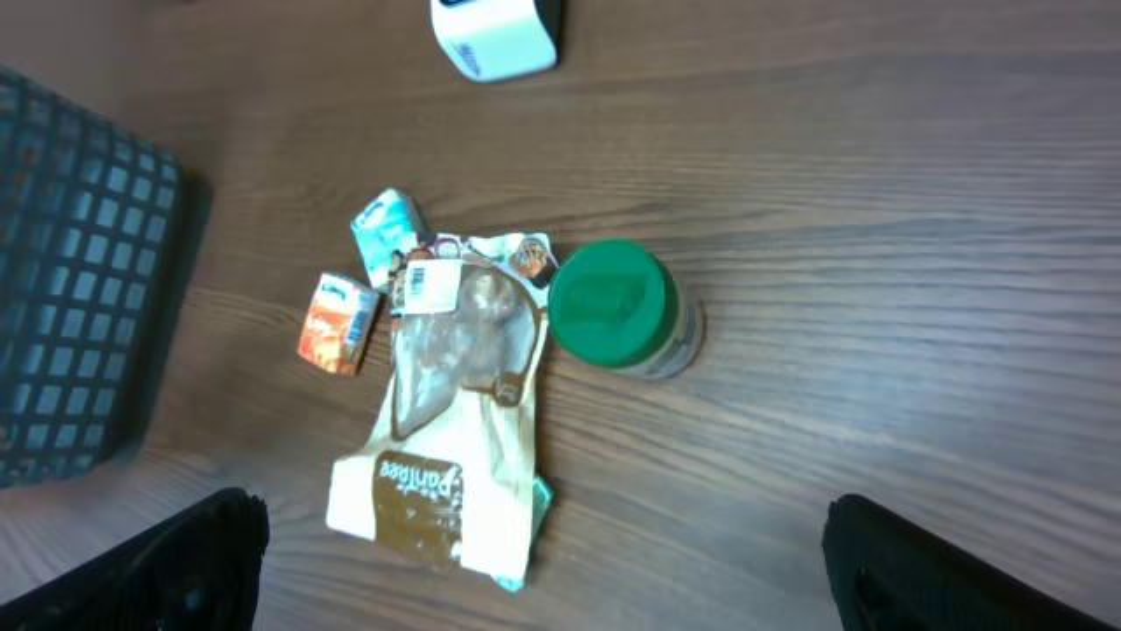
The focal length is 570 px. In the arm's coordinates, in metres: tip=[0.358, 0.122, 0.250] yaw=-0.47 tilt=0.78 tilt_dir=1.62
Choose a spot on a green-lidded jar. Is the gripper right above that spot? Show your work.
Green-lidded jar: pixel (624, 312)
Where the gripper would land: (757, 469)
Offset right in the picture ≈ -0.047 m
Offset up in the picture ≈ 0.077 m
Picture right, in the arm's axes = (cos(yaw), sin(yaw)) = (cos(-0.47), sin(-0.47)) = (0.892, -0.453)
Picture up, in the arm's axes = (-sin(yaw), cos(yaw)) = (0.453, 0.892)
Move = offset right * picture right + offset up * picture up = -0.047 * (0.892, -0.453) + 0.077 * (0.453, 0.892) = (-0.007, 0.090) m
Goal = tip + move = (0.358, 0.122) + (-0.007, 0.090) = (0.351, 0.212) m
Length of the move = sqrt((-0.007)^2 + 0.090^2) = 0.090 m
Lined up (within 0.02 m)? 0.090 >= 0.02, so no
